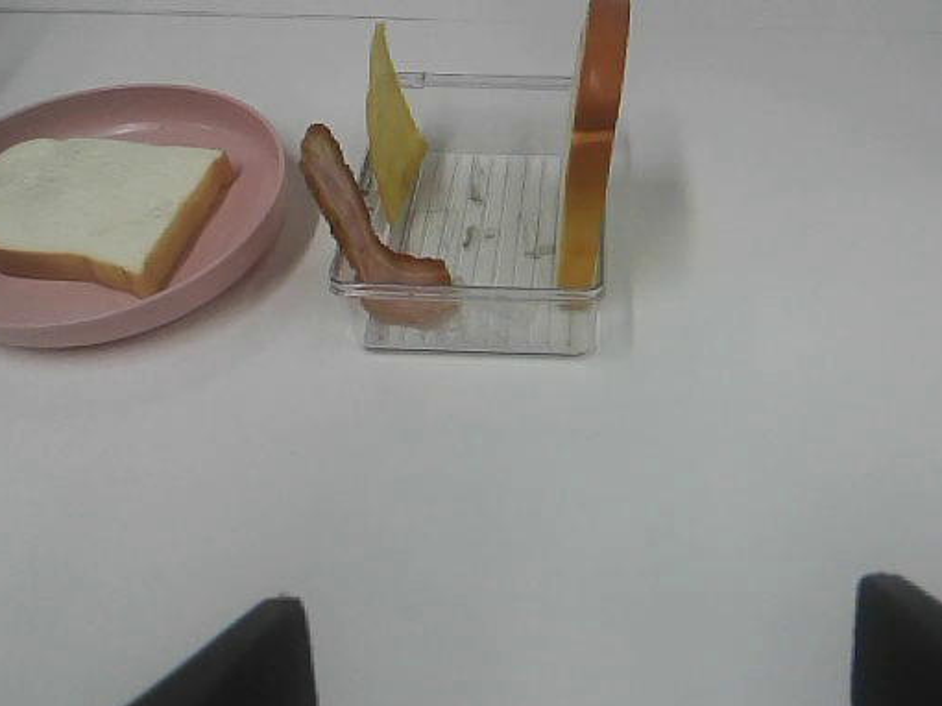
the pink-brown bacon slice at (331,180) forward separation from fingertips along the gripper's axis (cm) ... 35.0
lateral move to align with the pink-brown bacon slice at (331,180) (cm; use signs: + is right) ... -10.6
